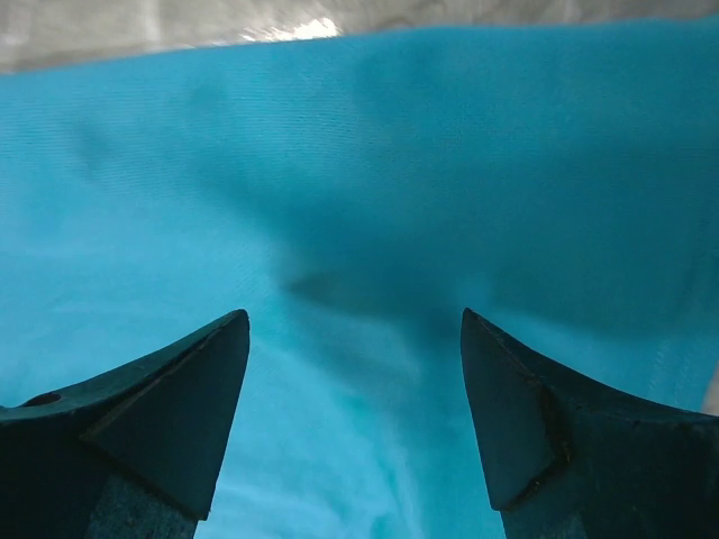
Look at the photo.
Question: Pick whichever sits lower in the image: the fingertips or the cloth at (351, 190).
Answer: the fingertips

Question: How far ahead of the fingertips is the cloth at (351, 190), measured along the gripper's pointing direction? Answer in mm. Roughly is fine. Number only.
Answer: 33

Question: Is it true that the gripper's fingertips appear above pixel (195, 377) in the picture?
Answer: yes

